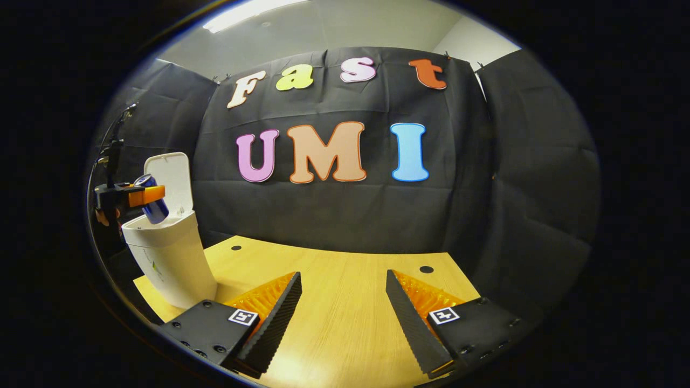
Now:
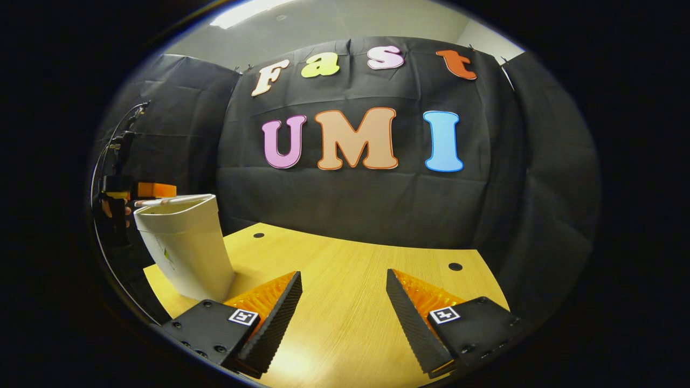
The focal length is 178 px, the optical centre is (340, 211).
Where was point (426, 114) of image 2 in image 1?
[393, 126]
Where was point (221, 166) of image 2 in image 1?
[196, 179]
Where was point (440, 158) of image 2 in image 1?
[406, 169]
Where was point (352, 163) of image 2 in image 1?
[323, 176]
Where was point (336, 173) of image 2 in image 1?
[308, 186]
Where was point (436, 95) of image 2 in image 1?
[404, 107]
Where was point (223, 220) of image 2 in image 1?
[202, 233]
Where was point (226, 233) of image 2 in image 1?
[205, 246]
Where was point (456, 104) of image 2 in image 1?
[424, 115]
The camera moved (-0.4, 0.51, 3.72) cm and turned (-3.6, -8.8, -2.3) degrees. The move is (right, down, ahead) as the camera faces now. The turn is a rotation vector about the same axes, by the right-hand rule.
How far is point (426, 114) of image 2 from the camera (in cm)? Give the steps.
Same point in image 1: (393, 126)
Lens distortion: too large to triangulate
Depth by eye ≈ 56.3 cm
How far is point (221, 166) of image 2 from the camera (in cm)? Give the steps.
Same point in image 1: (196, 179)
Lens distortion: too large to triangulate
Depth by eye ≈ 100.7 cm
